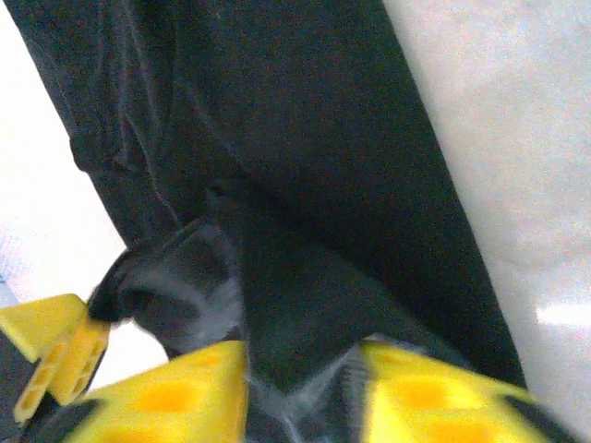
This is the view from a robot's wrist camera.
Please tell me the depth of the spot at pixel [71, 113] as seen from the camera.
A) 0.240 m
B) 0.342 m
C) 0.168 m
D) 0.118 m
A)

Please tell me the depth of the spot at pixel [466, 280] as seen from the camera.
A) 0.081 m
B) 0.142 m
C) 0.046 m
B)

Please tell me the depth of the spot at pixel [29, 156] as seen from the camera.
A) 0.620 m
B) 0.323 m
B)

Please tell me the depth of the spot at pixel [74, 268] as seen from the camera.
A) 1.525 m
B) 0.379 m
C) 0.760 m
B)

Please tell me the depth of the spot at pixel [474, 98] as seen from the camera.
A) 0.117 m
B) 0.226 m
A)

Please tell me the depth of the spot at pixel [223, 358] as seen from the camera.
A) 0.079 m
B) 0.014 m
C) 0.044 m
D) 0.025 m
A)

